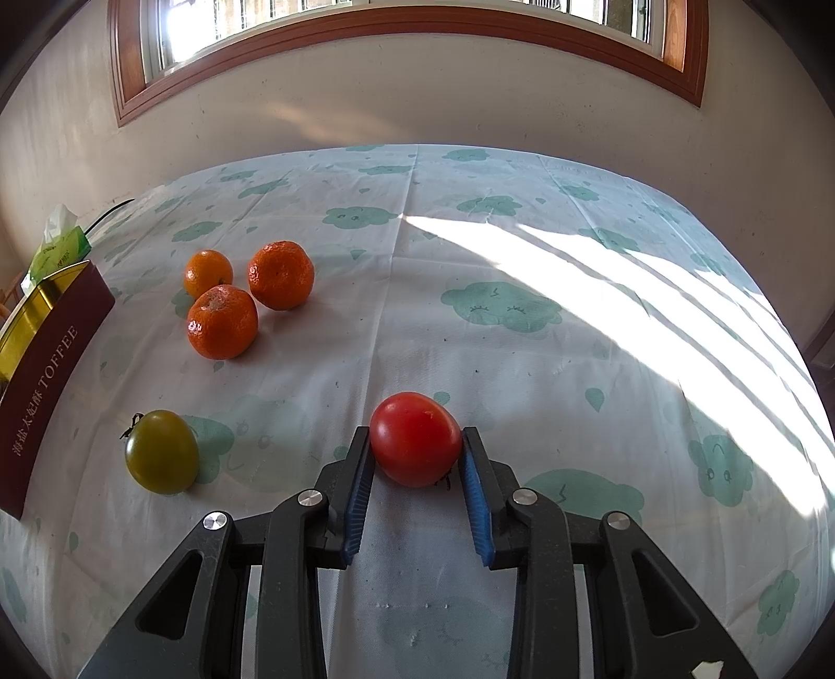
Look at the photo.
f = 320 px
Grasp planning: width of the red tomato at <416, 439>?
1. 3.3 centimetres
2. 1.8 centimetres
-> 1. 3.3 centimetres
How far off is the green tomato at <162, 452> from the red tomato at <416, 439>?
1. 81.3 centimetres
2. 10.1 centimetres
3. 40.6 centimetres
4. 20.3 centimetres
-> 2. 10.1 centimetres
What's the distance to the green tomato at <162, 452> from the camera position?
1. 20.5 centimetres
2. 9.4 centimetres
-> 2. 9.4 centimetres
